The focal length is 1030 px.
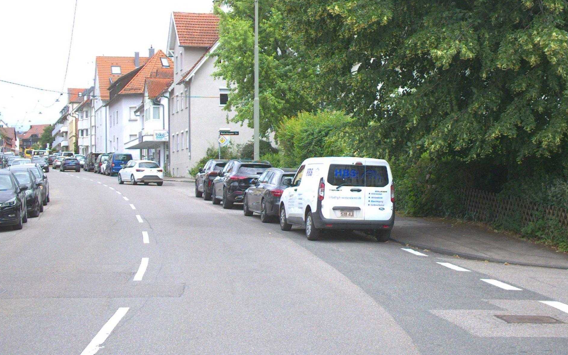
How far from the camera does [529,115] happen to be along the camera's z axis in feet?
66.4

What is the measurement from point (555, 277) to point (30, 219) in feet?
45.4

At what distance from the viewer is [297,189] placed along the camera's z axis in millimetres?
24225

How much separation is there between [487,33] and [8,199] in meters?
12.0

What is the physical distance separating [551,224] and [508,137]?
227cm

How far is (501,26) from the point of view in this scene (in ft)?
67.8

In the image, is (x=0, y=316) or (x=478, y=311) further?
(x=478, y=311)

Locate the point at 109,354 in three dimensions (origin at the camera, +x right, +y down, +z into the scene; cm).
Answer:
(-145, 145, 850)

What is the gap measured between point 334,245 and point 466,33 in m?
5.03

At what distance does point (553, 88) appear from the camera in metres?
21.1

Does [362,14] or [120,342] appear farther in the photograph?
[362,14]

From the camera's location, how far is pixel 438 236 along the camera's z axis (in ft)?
74.8

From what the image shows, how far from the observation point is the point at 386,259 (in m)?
18.5

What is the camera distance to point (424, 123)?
69.5 feet

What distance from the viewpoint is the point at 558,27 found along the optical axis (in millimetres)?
19273

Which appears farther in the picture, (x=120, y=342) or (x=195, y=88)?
(x=195, y=88)

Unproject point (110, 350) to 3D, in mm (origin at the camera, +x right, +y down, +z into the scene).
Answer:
(-1471, 1452, 8681)

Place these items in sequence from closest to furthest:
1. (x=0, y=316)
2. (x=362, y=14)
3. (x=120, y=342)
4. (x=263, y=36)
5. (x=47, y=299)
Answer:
1. (x=120, y=342)
2. (x=0, y=316)
3. (x=47, y=299)
4. (x=362, y=14)
5. (x=263, y=36)

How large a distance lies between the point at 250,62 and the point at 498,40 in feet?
120

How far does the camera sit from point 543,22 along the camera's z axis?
71.8 feet

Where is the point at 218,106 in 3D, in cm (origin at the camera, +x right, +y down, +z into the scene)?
(-469, -506, 7383)

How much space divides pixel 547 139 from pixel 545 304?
7750 mm

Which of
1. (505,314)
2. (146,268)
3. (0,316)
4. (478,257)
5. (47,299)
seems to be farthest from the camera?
(478,257)
